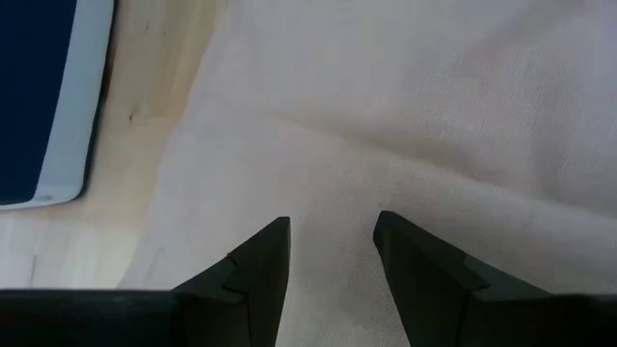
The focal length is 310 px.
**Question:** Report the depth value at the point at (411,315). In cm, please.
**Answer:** 8.5 centimeters

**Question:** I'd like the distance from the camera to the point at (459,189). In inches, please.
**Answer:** 4.0 inches

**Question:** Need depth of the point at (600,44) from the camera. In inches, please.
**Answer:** 3.5 inches

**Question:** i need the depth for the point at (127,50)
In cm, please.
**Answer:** 19.7 centimeters

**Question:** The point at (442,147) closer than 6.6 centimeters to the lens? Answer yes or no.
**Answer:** no

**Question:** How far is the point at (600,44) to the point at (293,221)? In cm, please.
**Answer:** 11.2 centimeters

